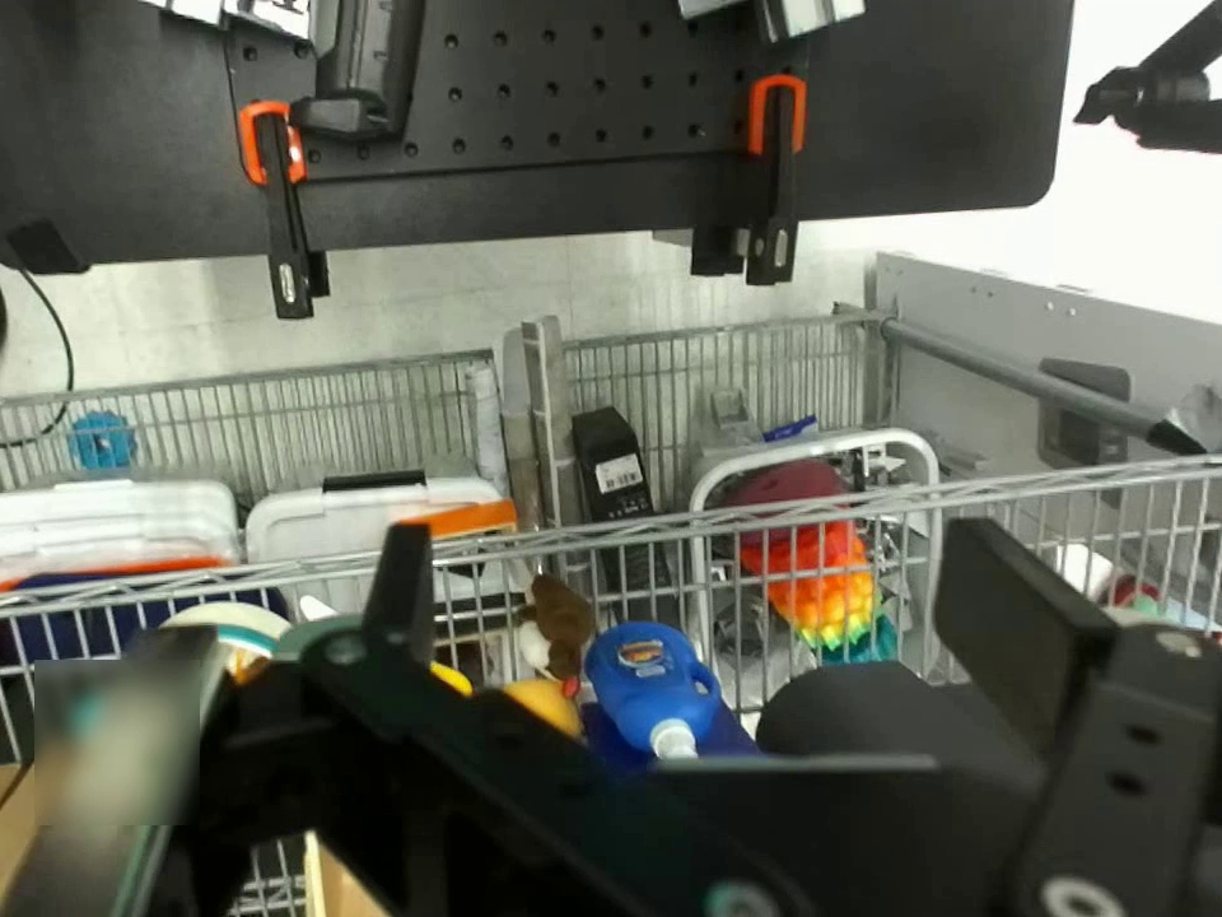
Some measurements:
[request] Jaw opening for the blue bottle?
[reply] About 0.068 m.
